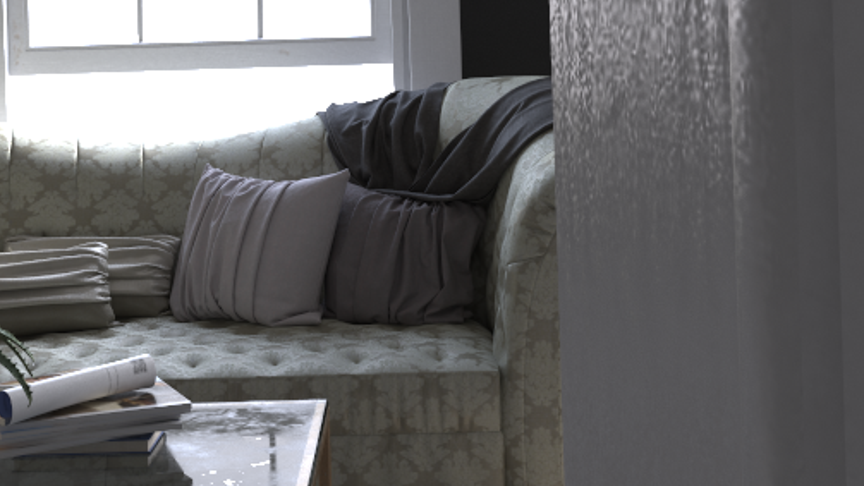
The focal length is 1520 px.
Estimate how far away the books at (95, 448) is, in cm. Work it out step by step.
Edges: (15, 457), (165, 435)
Physical span ≈ 26.0 cm
Span in pixels = sqrt((165 - 15)^2 + (457 - 435)^2) = 152 px
Depth = focal length * physical span / span in pixels = 1520 * 26.0 / 152 = 260.0 cm
